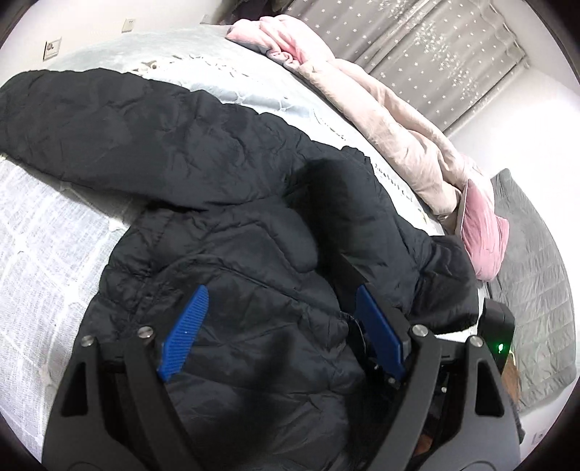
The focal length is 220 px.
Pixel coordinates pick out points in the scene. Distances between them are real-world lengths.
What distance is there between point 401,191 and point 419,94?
6.542ft

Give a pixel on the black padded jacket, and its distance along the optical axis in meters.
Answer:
(232, 203), 0.191 meters

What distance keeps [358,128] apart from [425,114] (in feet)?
6.46

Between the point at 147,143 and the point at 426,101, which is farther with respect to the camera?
the point at 426,101

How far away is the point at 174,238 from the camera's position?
0.502 feet

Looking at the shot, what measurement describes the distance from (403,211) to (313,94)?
1.448 feet

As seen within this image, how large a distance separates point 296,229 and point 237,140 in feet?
0.39

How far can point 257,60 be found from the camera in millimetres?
511

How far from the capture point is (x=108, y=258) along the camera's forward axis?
136 mm

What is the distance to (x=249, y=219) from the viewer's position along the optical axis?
189mm

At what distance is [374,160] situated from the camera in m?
0.57

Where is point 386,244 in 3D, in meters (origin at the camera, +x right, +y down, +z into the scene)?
(0.100, 0.008, 0.206)

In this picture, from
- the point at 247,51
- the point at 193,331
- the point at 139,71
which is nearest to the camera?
the point at 193,331

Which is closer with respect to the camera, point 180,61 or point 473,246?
point 180,61

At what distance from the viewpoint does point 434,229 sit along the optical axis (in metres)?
0.64

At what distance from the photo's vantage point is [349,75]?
705mm

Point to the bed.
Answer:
(47,232)

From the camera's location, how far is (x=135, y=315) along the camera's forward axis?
0.12m

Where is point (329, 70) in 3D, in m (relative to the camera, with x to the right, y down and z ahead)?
(0.153, -0.572, 0.604)
